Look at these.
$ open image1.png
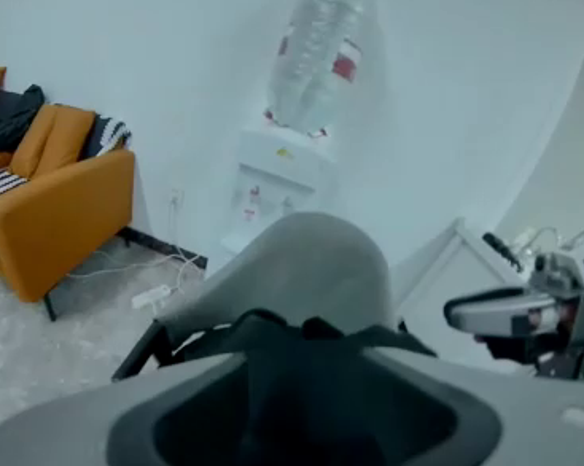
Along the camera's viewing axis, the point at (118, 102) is 90.7 cm out.
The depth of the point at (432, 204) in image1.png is 106.8 cm.
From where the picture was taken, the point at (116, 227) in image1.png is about 107.9 cm away.
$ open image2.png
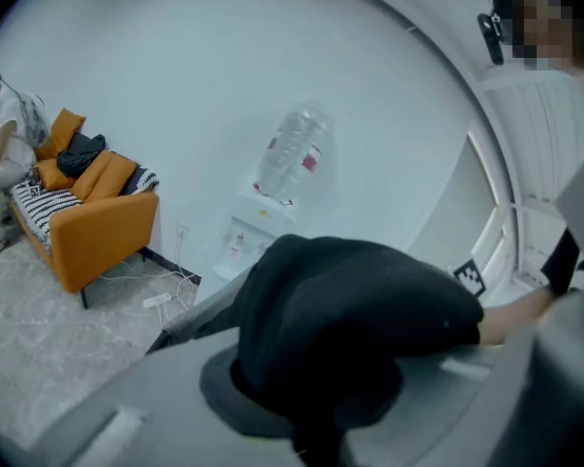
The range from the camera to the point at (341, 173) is 96.7 cm.
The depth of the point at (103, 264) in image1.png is 110.2 cm.
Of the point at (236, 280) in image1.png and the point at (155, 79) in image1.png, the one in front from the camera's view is the point at (236, 280) in image1.png.
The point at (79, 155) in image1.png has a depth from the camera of 87.3 cm.
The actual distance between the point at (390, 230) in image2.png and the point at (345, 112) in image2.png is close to 90.2 cm.
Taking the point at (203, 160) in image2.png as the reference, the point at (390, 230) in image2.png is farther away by 28.9 cm.
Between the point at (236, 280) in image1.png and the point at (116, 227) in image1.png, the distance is 101.5 cm.
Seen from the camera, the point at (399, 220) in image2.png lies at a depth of 113.1 cm.
